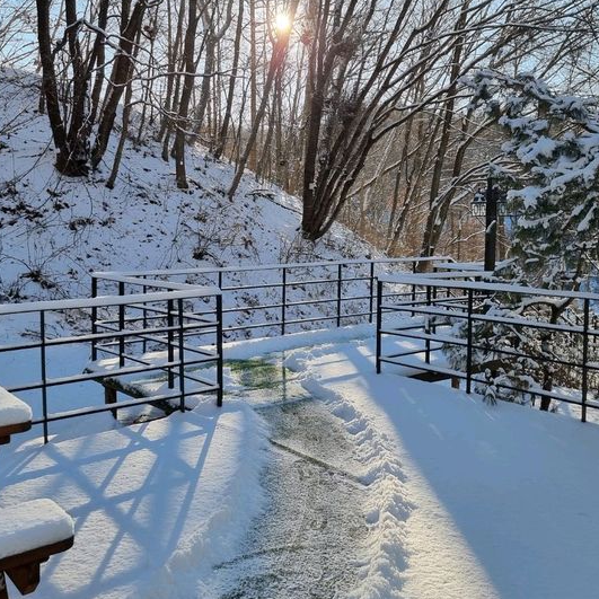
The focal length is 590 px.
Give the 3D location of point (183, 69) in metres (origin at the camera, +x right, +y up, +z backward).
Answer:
(-3.09, 6.13, -15.47)

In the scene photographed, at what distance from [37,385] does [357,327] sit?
20.8 feet

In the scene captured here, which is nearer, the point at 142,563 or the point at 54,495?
the point at 142,563

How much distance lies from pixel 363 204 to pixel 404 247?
4.01m

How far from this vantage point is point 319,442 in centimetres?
461

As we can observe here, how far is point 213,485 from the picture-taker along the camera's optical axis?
3603 mm

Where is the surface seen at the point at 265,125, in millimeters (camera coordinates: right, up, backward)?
(-1841, 9449, -31746)

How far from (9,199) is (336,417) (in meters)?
9.62

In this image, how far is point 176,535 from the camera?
301 centimetres

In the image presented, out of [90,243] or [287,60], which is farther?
[287,60]

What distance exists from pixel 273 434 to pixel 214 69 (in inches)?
819

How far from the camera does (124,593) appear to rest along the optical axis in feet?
8.26

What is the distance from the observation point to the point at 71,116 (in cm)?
1285

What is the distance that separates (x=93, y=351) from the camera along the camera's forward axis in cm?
667

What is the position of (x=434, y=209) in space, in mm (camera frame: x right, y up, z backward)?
(3955, 2642, -17198)

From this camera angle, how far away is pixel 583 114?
519 centimetres

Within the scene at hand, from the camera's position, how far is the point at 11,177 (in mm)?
12344

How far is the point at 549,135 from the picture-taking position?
19.0ft

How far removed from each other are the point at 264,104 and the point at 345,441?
1591cm

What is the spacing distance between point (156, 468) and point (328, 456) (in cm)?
124

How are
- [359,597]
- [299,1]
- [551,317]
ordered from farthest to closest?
[299,1] > [551,317] > [359,597]

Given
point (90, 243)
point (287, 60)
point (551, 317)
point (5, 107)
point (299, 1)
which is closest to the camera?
point (551, 317)

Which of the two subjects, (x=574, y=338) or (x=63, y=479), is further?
(x=574, y=338)
